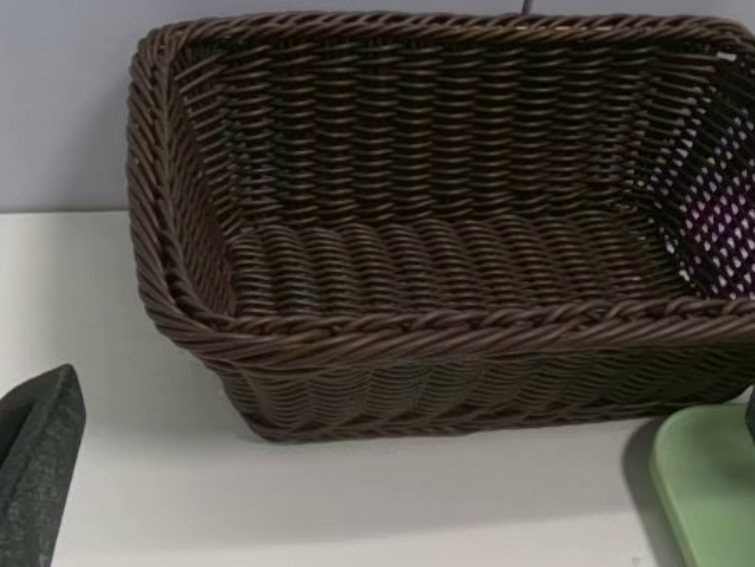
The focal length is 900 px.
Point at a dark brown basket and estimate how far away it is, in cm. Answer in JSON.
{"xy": [493, 219], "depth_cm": 47.0}
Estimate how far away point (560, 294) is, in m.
0.436
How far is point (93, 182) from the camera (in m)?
0.459
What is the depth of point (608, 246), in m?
0.463
